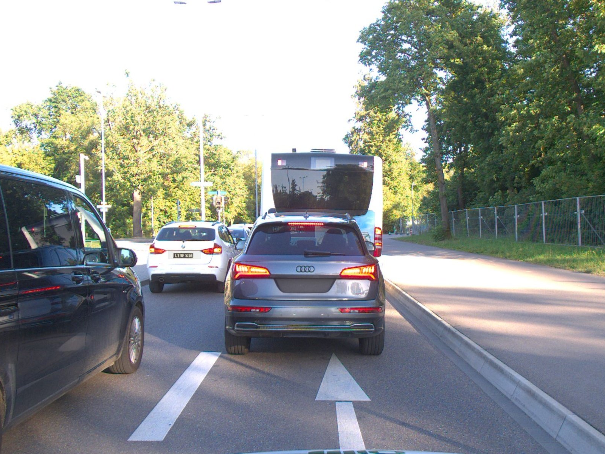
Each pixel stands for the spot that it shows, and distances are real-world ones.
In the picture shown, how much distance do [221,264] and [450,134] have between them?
3993cm

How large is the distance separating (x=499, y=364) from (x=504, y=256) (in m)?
16.6

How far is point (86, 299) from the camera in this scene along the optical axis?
5003 millimetres

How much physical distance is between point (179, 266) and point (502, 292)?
21.7ft

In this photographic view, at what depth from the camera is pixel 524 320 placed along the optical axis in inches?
328

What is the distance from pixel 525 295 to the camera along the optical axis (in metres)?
11.0

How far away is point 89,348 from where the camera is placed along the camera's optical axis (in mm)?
4982

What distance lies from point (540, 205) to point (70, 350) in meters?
27.2

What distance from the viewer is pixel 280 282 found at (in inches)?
259

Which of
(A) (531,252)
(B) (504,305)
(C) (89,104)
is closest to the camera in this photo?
(B) (504,305)

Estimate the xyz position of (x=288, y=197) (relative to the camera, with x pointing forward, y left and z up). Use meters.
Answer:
(12.39, 0.28, 0.57)

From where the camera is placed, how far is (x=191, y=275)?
13.0 m

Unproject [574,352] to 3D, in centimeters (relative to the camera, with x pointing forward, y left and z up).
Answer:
(632, -286, -126)

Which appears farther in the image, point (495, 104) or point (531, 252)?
point (495, 104)

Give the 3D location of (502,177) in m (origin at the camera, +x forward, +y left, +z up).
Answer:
(37.60, -12.48, 2.94)

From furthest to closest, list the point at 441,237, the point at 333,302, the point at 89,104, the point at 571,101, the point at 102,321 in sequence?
the point at 89,104, the point at 441,237, the point at 571,101, the point at 333,302, the point at 102,321

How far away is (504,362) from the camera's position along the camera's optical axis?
20.0 feet

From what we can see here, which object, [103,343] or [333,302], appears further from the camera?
[333,302]

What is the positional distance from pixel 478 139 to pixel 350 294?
35.0 meters

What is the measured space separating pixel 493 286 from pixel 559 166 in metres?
17.2

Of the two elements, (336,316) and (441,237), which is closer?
(336,316)

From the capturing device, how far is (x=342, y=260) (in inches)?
260

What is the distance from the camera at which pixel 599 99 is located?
2672 cm
